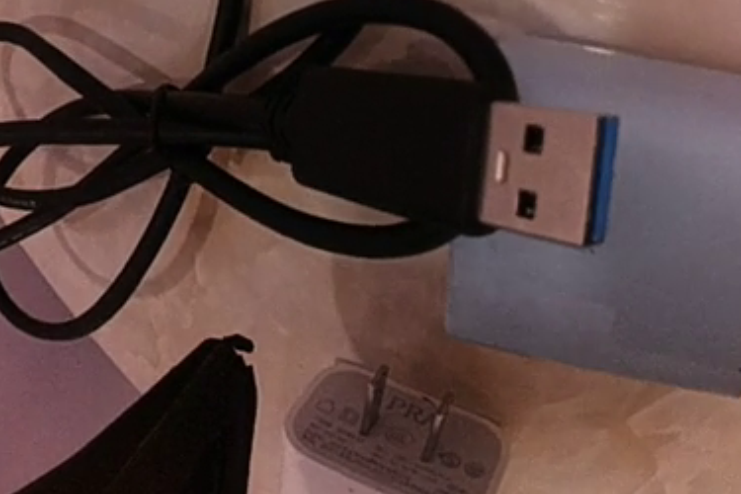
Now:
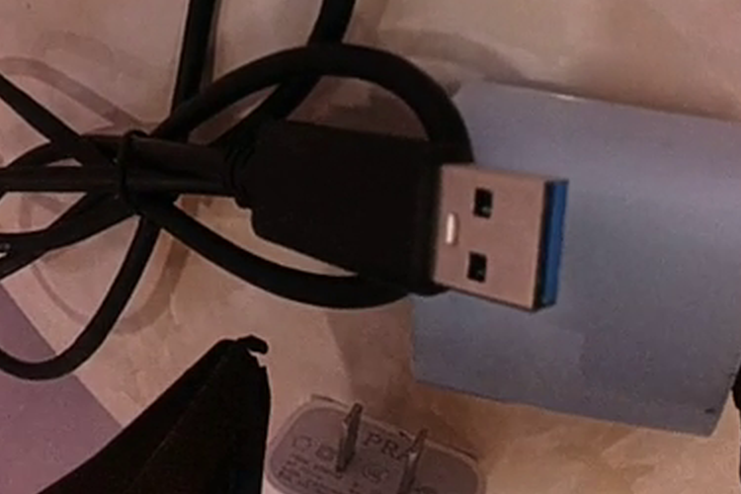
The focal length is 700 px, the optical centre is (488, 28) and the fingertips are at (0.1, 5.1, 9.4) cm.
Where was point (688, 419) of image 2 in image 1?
[722, 379]
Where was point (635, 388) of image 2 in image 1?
[670, 344]
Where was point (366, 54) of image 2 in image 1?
[411, 1]
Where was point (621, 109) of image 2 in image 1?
[662, 64]
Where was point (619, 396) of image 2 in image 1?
[654, 352]
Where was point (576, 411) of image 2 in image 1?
[610, 369]
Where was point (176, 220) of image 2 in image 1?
[209, 174]
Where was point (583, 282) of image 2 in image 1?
[622, 230]
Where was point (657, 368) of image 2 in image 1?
[694, 321]
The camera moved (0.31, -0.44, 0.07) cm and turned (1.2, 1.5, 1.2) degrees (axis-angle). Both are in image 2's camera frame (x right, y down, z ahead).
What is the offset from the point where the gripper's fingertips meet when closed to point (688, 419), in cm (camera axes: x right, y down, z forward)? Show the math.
Match in image 1: (722, 379)
Lens distortion: too large to triangulate
Depth: about 7.7 cm
Right of the camera: about 2.6 cm
Down from the camera: about 5.0 cm
Offset = (right, down, depth) - fingertips = (2.6, 5.0, 7.7) - (0.1, 5.1, 9.4) = (2.5, -0.1, -1.7) cm
Between the fingers? maybe
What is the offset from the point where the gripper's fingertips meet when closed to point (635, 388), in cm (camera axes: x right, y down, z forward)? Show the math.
Match in image 1: (670, 344)
Lens distortion: too large to triangulate
Depth: about 7.8 cm
Right of the camera: about 1.8 cm
Down from the camera: about 4.4 cm
Offset = (right, down, depth) - fingertips = (1.8, 4.4, 7.8) - (0.1, 5.1, 9.4) = (1.7, -0.7, -1.6) cm
Between the fingers? maybe
